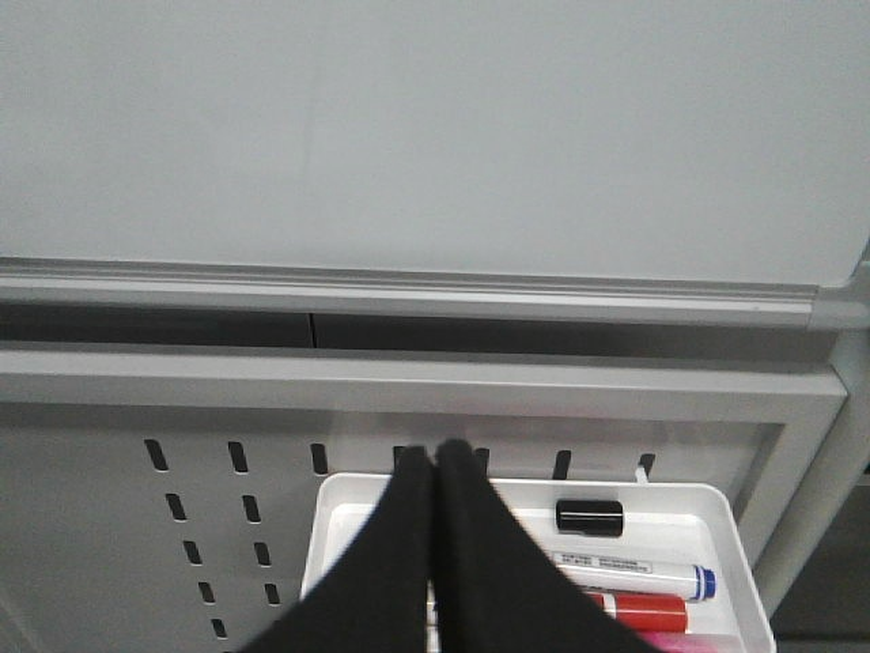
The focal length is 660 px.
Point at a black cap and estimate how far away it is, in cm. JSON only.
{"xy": [587, 514], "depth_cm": 33.5}
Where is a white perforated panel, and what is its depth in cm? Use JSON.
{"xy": [205, 505], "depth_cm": 35.7}
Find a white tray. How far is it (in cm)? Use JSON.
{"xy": [721, 523], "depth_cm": 32.7}
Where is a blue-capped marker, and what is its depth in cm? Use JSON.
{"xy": [639, 573], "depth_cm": 30.5}
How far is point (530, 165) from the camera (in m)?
0.227
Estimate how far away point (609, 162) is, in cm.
22.6
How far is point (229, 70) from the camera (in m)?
0.208
